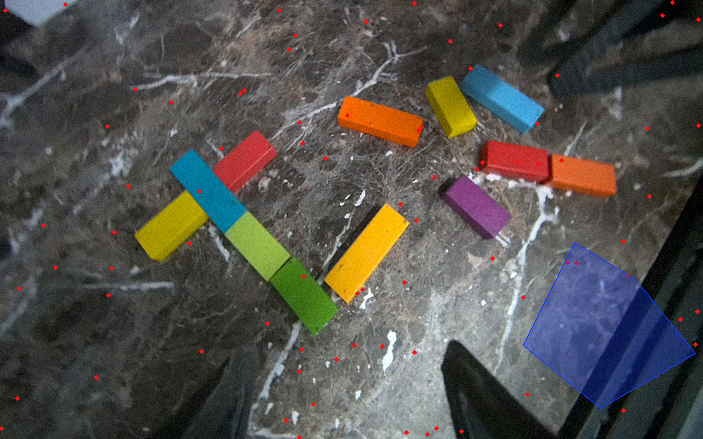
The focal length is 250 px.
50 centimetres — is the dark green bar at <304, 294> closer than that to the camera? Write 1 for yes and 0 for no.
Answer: 1
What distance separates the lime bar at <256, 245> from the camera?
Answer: 22.9 centimetres.
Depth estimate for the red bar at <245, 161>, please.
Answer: 25.1 centimetres.
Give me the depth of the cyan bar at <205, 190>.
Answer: 24.3 centimetres.
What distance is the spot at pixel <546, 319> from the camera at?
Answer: 22.3 centimetres.
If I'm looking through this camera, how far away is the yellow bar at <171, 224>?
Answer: 23.4 centimetres.
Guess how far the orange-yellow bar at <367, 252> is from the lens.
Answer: 22.5 centimetres.
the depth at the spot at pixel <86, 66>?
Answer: 30.2 centimetres.
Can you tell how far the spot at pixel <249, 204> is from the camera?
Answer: 25.5 centimetres.
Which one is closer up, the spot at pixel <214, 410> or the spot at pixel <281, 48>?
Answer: The spot at pixel <214, 410>.
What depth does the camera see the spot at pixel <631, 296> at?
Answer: 22.8 centimetres.
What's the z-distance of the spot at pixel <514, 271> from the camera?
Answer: 23.4 centimetres.
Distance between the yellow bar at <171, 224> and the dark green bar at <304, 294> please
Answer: 14.3 centimetres.
